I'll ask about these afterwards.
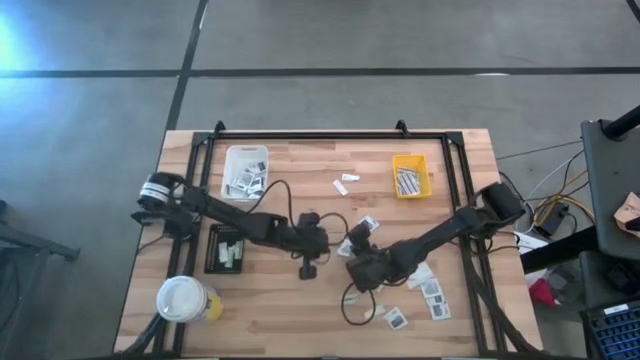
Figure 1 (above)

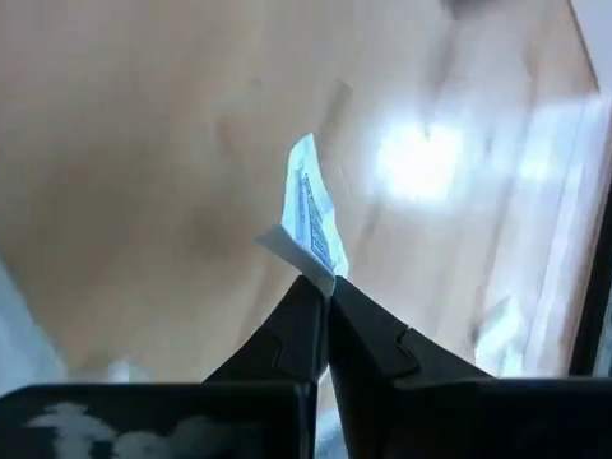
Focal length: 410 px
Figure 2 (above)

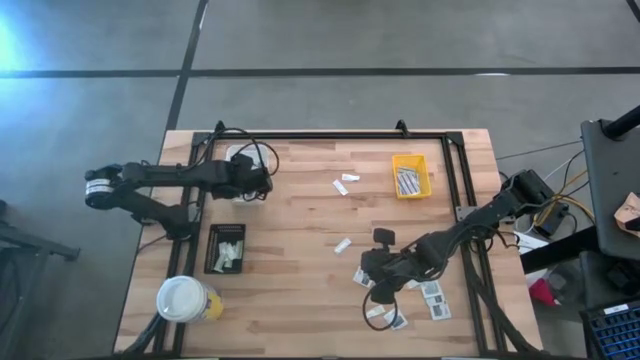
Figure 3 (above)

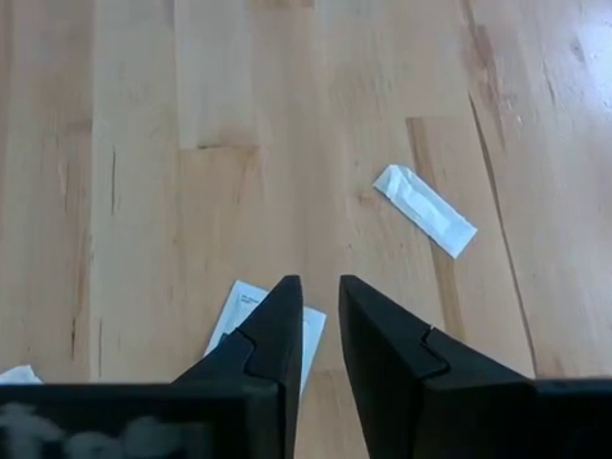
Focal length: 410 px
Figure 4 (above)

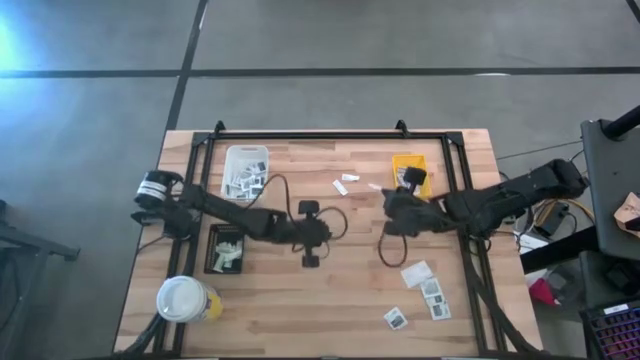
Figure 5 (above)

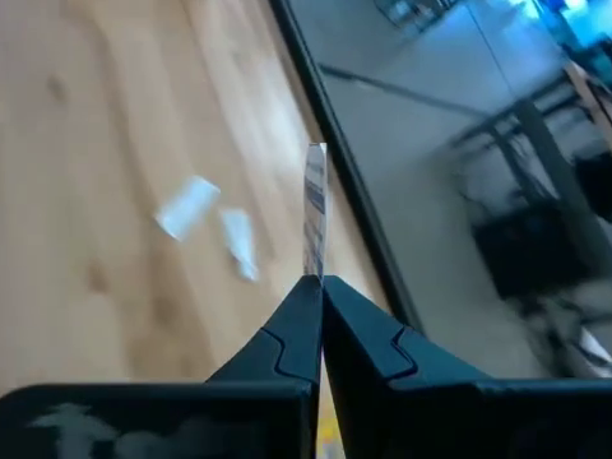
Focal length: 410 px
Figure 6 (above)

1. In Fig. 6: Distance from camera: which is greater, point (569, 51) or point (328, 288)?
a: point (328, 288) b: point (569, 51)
b: point (569, 51)
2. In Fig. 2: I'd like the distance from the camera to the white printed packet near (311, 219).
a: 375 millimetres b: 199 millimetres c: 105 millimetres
c: 105 millimetres
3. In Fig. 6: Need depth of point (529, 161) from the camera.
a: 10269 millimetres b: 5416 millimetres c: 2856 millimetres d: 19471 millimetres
c: 2856 millimetres
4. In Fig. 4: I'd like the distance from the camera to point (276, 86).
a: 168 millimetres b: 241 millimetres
b: 241 millimetres
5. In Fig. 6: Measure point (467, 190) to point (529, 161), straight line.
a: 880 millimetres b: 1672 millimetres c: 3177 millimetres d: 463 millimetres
d: 463 millimetres
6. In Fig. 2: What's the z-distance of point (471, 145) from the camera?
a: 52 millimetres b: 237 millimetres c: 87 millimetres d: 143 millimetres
b: 237 millimetres
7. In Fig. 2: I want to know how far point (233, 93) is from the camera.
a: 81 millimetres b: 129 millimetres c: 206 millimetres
b: 129 millimetres
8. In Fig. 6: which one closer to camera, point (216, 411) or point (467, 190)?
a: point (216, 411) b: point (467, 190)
a: point (216, 411)
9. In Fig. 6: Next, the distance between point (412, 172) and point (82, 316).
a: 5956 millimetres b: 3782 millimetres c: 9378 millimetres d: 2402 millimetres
d: 2402 millimetres
